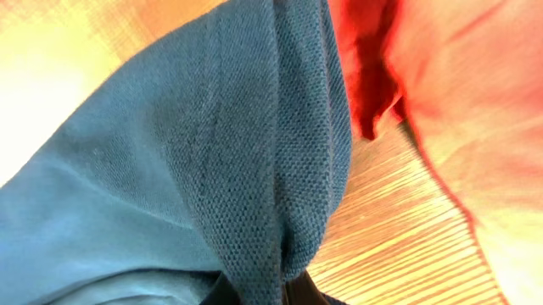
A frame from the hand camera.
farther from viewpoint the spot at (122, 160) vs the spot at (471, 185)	The spot at (471, 185).
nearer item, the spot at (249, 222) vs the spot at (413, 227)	The spot at (249, 222).
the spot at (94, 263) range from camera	196 mm.
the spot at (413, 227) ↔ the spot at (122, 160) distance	191 mm.
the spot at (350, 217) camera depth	192 mm.
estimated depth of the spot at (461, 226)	188 mm.
